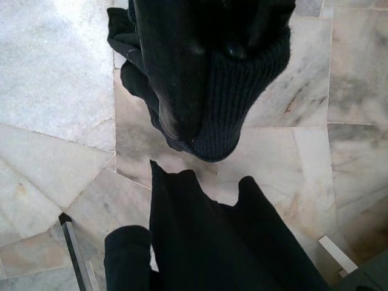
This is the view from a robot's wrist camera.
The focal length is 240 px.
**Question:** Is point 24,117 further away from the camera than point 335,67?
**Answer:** No

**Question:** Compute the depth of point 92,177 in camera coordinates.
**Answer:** 27.6 inches

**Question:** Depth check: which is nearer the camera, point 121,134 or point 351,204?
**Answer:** Point 121,134

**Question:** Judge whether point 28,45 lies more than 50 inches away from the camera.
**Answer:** No

